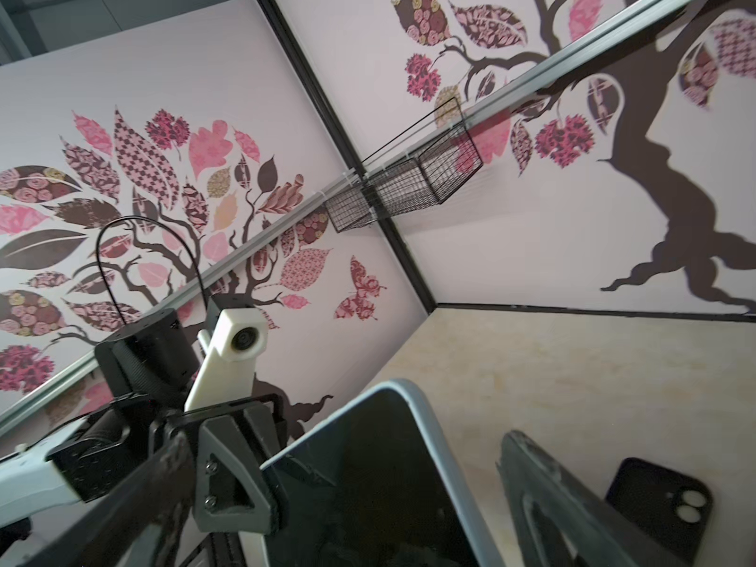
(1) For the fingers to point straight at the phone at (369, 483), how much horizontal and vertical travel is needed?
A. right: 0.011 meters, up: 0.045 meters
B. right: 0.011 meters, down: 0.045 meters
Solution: B
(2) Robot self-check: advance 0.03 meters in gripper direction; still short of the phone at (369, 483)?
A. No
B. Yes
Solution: A
